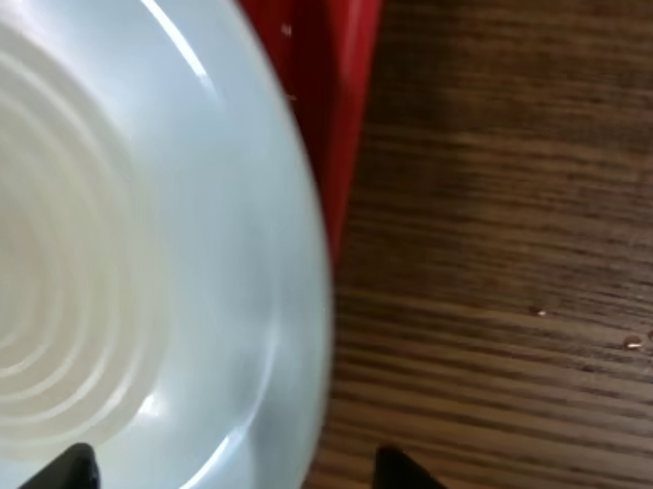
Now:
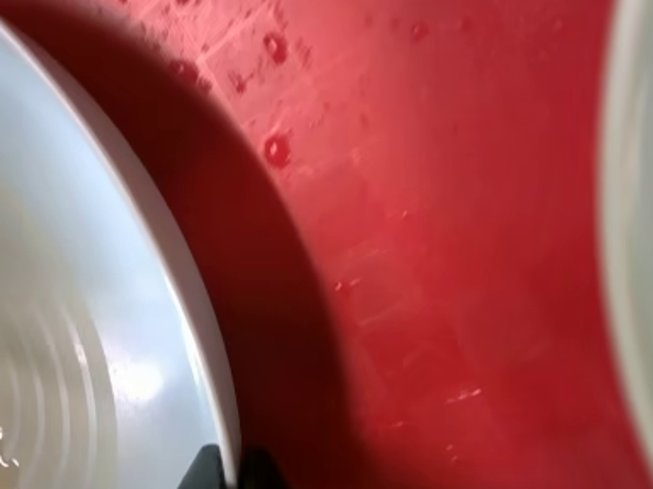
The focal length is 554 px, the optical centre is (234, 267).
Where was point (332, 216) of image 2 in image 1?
out of view
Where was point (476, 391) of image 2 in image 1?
out of view
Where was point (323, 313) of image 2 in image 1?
out of view
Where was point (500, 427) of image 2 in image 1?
out of view
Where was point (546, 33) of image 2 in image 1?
out of view
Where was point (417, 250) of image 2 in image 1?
out of view
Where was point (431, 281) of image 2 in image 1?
out of view
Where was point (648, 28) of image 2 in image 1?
out of view
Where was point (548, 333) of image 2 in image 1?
out of view
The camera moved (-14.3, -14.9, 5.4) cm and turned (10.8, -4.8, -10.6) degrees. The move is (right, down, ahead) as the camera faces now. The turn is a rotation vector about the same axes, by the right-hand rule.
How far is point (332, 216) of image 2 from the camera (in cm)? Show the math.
In image 1: out of view, so can't triangulate
Depth ≈ 8.3 cm
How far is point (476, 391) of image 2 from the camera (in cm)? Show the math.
In image 1: out of view, so can't triangulate
Depth ≈ 8.0 cm
